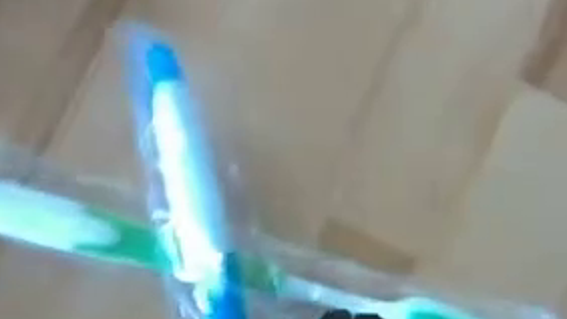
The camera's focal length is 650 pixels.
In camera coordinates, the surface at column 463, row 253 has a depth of 20.7 centimeters.
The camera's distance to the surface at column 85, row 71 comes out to 19.4 centimeters.
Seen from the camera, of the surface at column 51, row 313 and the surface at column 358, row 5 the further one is the surface at column 358, row 5.
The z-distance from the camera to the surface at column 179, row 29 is 20.1 centimeters.
